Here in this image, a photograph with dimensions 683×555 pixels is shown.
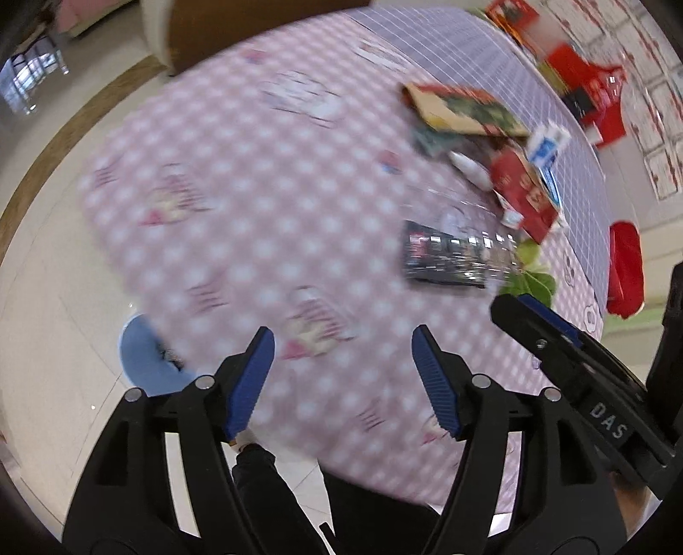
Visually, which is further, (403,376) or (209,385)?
(403,376)

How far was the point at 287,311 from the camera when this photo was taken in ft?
0.593

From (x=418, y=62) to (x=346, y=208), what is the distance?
11.28 inches

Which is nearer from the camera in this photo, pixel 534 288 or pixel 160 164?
pixel 160 164

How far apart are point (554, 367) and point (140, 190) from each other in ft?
0.937

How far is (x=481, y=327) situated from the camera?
23.7 centimetres

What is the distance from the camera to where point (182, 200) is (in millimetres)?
167

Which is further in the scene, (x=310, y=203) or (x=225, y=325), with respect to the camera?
(x=310, y=203)

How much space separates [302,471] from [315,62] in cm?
115.0

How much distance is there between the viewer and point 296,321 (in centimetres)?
18.1

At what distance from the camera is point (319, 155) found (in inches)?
8.30

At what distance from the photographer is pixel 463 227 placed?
25.0 centimetres

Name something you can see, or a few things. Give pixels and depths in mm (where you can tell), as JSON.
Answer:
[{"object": "brown-green carton", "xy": [461, 109], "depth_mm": 240}, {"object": "red chair", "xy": [625, 268]}, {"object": "black snack wrapper", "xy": [444, 258], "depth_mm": 227}, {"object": "red packet", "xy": [523, 194], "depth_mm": 246}, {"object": "pink checked tablecloth", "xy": [239, 205], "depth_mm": 182}, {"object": "blue bin", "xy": [144, 358]}]

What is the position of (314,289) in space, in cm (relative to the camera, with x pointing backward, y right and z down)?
(-19.0, -2.1, 1.9)

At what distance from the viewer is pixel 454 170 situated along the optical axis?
0.263 metres

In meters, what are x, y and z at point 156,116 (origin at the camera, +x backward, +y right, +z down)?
(-0.165, -0.168, -0.132)

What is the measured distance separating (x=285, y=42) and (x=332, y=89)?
9.9cm

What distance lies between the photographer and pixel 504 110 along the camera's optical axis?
0.844 ft
